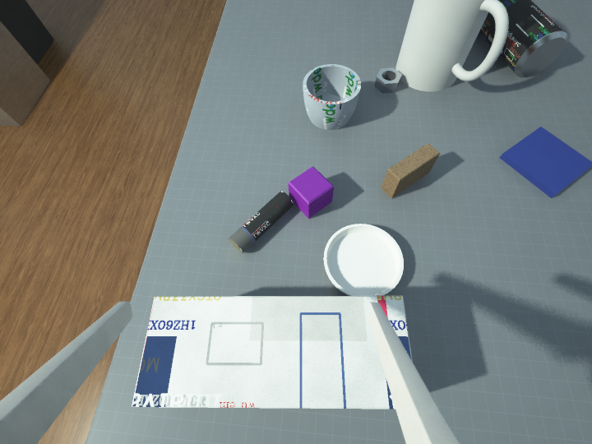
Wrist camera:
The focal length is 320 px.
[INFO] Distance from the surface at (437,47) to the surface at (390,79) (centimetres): 6 cm
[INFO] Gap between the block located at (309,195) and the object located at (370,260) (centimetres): 3 cm
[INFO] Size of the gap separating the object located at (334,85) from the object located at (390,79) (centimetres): 4 cm
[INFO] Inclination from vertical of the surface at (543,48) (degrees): 1°
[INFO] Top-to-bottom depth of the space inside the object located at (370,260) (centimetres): 1 cm
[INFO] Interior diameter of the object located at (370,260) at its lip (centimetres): 6 cm
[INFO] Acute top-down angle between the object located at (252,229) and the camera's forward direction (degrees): 47°
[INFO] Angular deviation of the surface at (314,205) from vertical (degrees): 1°
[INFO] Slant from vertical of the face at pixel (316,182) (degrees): 90°
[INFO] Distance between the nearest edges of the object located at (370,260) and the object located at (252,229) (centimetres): 5 cm
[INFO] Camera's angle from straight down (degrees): 27°
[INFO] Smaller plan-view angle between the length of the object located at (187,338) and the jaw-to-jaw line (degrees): 0°
